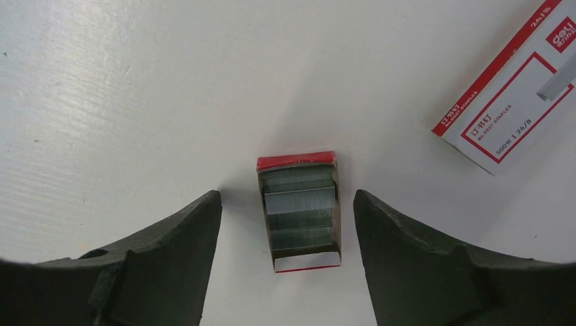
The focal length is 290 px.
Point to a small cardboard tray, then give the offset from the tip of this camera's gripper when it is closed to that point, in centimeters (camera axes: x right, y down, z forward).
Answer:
[297, 161], offset (0.5, -1.8, -1.0)

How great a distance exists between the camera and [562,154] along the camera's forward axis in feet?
0.504

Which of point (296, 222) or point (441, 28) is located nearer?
point (441, 28)

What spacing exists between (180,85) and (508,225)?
0.647ft

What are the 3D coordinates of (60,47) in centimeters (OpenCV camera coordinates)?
(-9.4, -4.7, 11.7)

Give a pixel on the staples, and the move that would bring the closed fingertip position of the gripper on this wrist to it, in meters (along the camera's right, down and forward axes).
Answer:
[299,200], offset (0.006, 0.001, -0.004)

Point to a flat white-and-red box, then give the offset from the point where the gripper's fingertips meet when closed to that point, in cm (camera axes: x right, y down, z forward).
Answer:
(506, 102), offset (9.6, -4.4, -2.4)

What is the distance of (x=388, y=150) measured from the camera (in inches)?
5.76

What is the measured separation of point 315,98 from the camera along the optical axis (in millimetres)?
133

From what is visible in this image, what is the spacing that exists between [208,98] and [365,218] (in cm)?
8.8

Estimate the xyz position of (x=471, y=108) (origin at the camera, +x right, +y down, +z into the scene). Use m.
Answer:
(0.079, -0.024, 0.127)

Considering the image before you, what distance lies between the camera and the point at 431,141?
0.146 m

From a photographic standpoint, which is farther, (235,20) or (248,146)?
(248,146)

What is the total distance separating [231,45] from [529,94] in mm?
129

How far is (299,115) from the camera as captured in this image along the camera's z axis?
5.35 inches

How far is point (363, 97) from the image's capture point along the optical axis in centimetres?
13.4

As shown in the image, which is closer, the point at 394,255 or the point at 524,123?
the point at 394,255

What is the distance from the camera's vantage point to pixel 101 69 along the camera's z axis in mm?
122

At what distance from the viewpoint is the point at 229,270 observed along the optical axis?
175 mm

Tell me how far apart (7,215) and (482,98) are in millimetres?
237
